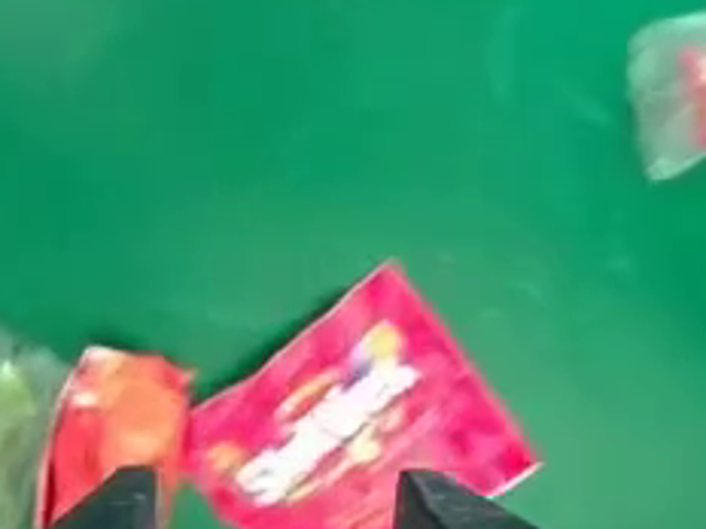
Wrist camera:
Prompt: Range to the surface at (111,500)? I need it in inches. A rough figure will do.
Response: Depth: 4 inches.

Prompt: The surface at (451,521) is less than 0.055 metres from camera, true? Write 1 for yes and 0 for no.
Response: 0

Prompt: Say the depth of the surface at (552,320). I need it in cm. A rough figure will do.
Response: Its depth is about 29 centimetres.

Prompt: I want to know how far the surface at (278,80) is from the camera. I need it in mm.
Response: It's about 264 millimetres away.

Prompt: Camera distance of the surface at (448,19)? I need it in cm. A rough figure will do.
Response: The depth is 27 centimetres.

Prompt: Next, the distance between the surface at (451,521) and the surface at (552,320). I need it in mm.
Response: Approximately 204 millimetres.

